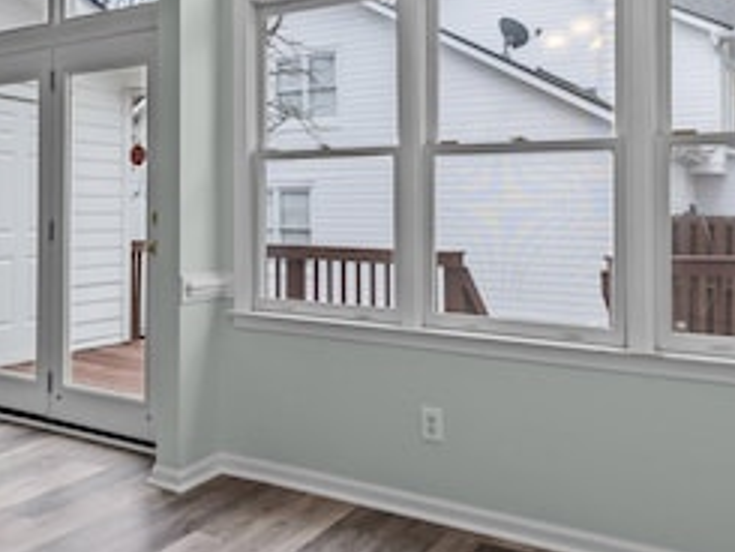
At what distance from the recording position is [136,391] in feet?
13.6

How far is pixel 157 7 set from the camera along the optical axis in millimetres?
3759

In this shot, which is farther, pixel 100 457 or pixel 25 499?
pixel 100 457

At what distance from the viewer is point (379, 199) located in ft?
11.7

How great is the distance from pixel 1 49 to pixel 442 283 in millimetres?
2773

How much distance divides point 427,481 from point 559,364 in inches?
27.6

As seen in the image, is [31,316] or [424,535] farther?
[31,316]

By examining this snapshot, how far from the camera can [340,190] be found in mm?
3622

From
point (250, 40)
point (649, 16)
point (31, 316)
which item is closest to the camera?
point (649, 16)

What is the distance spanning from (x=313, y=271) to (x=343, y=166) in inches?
18.8

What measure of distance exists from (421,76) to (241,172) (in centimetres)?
90

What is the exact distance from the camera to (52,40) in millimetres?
4130

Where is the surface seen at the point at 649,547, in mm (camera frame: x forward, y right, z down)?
(3130, 884, 884)

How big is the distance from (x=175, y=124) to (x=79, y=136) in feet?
3.16

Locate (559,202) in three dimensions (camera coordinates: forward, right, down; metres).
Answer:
(3.24, 0.66, -0.28)

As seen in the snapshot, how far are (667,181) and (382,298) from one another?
3.73 ft

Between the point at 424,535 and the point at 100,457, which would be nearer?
the point at 424,535

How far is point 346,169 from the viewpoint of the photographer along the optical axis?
3.59 metres

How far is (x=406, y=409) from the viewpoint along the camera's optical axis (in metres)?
3.46

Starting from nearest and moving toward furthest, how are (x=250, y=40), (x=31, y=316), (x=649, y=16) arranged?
(x=649, y=16)
(x=250, y=40)
(x=31, y=316)

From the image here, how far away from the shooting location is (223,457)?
12.6 ft

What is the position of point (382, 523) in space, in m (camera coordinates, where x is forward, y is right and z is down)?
(3.38, 0.02, 0.94)

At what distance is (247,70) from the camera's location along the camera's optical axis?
3.66m
